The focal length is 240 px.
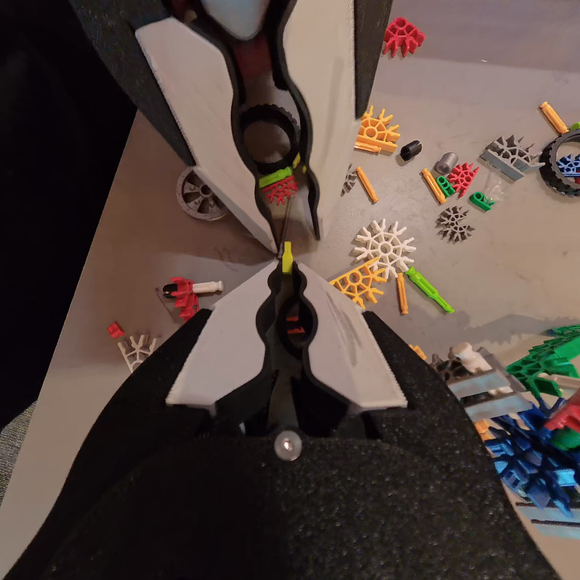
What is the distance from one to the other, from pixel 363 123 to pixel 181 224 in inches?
5.37

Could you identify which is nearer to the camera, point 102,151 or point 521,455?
point 521,455

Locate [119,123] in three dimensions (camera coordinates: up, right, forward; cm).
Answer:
(11.3, -11.6, 16.6)

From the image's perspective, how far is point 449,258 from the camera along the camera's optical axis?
0.156 meters

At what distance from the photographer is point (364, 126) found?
162 mm

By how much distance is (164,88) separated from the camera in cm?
8.4

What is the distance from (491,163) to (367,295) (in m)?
0.125

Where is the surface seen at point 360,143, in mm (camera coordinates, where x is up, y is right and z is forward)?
(95, 46, 159)

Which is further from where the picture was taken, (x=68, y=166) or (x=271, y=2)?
(x=68, y=166)

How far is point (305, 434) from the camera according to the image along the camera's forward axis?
145 millimetres

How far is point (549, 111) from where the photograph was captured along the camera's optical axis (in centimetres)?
16.2

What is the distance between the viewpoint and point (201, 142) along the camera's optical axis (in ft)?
0.317

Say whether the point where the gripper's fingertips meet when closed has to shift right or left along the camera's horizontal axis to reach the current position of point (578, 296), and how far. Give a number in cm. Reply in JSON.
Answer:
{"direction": "right", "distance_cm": 18.2}

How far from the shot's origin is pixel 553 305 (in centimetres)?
15.3

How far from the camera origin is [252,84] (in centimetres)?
16.6

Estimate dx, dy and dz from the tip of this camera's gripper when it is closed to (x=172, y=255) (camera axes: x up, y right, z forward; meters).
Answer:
(0.007, -0.076, 0.003)

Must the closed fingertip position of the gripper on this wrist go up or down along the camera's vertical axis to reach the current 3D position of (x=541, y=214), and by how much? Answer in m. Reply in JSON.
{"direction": "up", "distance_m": 0.034}

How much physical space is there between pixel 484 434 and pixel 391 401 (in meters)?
0.111

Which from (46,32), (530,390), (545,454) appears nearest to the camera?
(545,454)

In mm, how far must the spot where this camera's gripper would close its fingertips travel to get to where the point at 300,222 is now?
30

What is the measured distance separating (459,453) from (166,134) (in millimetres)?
134

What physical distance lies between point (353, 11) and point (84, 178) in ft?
0.550

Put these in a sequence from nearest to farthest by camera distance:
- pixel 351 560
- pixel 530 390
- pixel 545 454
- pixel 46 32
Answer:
pixel 351 560 → pixel 545 454 → pixel 530 390 → pixel 46 32

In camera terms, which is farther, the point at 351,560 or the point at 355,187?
the point at 355,187

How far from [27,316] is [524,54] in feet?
1.182

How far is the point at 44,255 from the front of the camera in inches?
5.48

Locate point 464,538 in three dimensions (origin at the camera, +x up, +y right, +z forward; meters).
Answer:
(-0.041, 0.029, 0.040)
